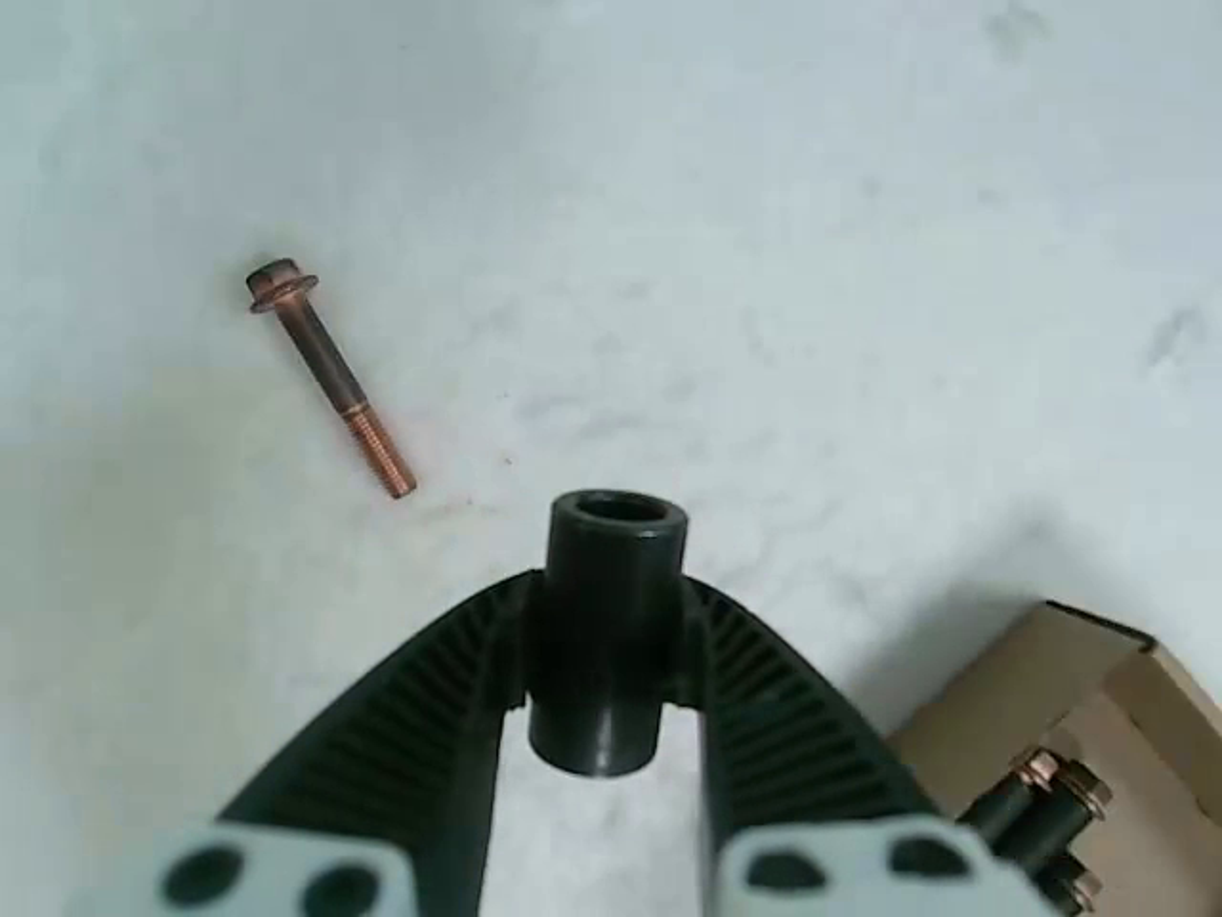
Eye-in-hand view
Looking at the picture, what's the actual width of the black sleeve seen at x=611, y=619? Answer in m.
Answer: 0.024m
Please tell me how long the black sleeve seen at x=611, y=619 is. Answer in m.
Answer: 0.042m
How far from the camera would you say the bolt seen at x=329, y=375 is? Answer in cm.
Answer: 23.4cm
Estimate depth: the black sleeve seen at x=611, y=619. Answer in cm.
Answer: 11.8cm
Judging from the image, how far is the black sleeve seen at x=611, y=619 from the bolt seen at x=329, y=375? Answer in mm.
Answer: 147mm
